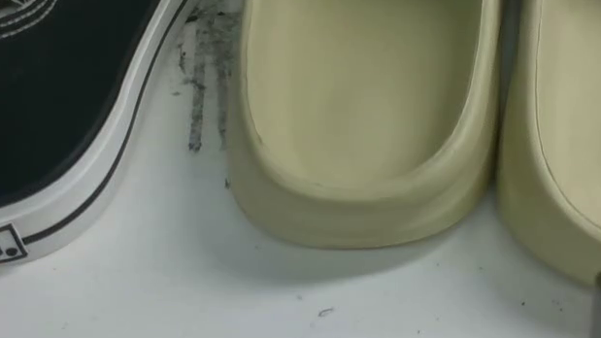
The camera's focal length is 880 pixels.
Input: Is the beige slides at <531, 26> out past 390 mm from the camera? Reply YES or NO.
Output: NO
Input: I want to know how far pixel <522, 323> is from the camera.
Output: around 299 mm
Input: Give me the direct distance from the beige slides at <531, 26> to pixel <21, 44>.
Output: around 171 mm
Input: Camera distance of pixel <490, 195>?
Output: around 322 mm
